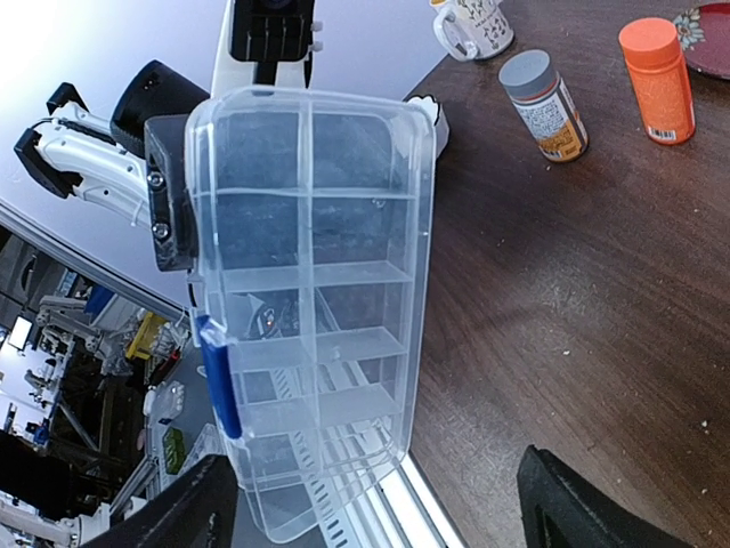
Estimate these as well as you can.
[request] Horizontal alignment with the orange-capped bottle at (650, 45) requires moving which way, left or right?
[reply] right
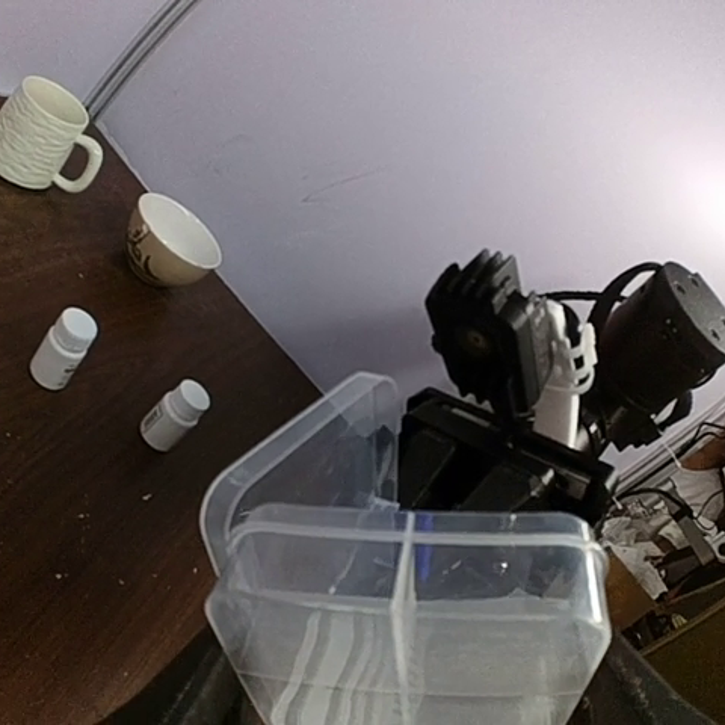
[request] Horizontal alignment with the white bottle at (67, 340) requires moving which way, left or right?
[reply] left
